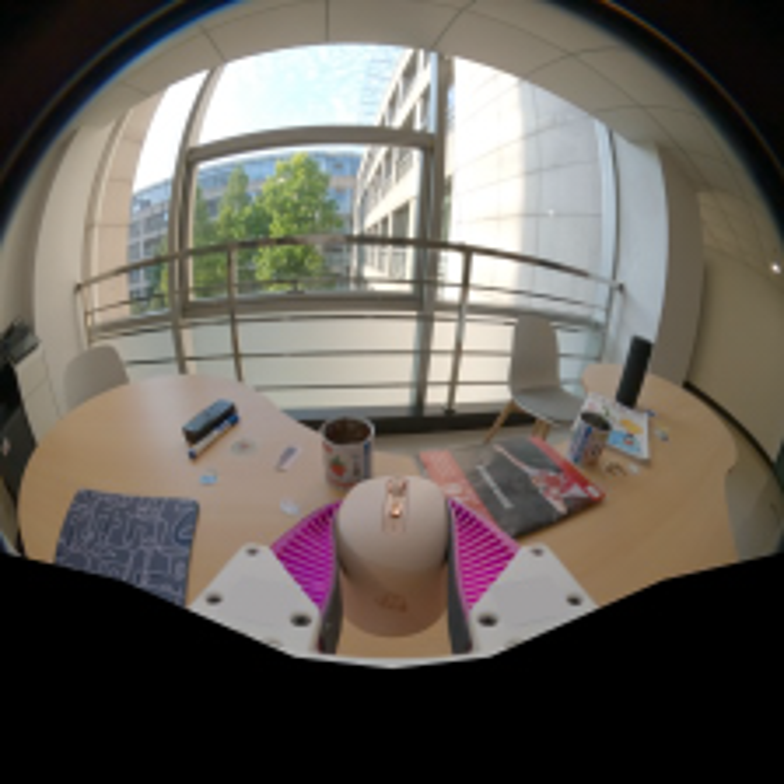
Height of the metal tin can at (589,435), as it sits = 9 cm
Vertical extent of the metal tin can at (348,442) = 8 cm
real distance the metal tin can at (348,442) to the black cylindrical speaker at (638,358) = 84 cm
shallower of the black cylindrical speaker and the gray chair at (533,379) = the black cylindrical speaker
